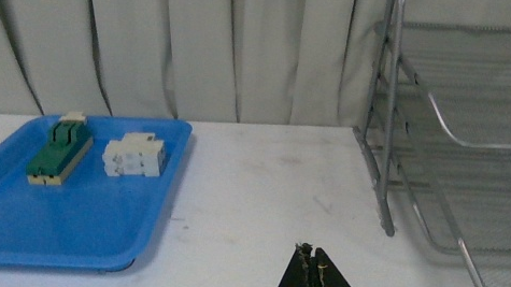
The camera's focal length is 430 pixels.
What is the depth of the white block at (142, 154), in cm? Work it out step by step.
Real size ≈ 8.2 cm
Endpoints: (102, 154), (165, 154)
Size in the image = 165 − 102 = 63 px
Depth = focal length × real size / size in the image = 430 × 8.2 / 63 = 56.0 cm
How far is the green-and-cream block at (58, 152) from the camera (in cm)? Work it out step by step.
Real size ≈ 5.1 cm
Endpoints: (45, 144), (76, 164)
Size in the image = √((76 − 45)² + (164 − 144)²) = 37 px
Depth = focal length × real size / size in the image = 430 × 5.1 / 37 = 59.3 cm
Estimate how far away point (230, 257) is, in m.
0.469
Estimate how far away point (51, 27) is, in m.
0.640
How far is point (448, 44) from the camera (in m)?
0.642
